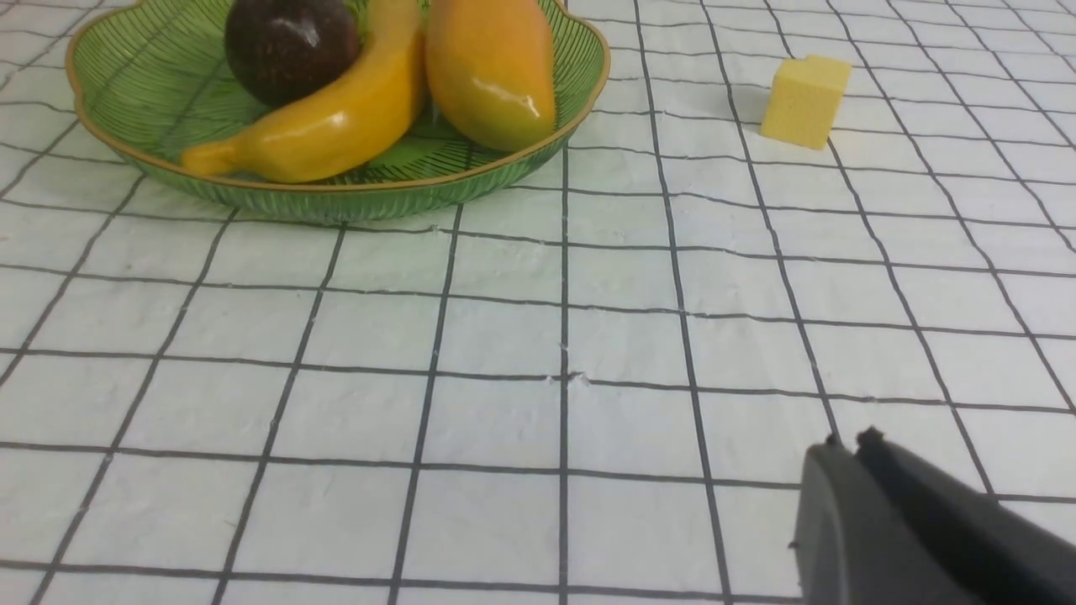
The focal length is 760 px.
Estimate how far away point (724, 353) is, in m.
0.302
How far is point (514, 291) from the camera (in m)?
0.320
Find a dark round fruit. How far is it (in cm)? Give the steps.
Position in the image: (289, 36)
Opposite edges: (225, 53), (358, 53)
Size in the image = 358 - 225 = 133 px
Physical size ≈ 6.3 cm
Distance = focal length · physical size / size in the image = 760 · 6.3 / 133 = 36.0 cm
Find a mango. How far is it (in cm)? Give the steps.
Position in the image: (487, 34)
Opposite edges: (428, 78), (552, 73)
Size in the image = √((552 - 428)² + (78 - 73)²) = 124 px
Physical size ≈ 6.0 cm
Distance = focal length · physical size / size in the image = 760 · 6.0 / 124 = 36.8 cm
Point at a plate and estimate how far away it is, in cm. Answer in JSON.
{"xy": [162, 102], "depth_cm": 40.0}
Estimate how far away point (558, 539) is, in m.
0.241
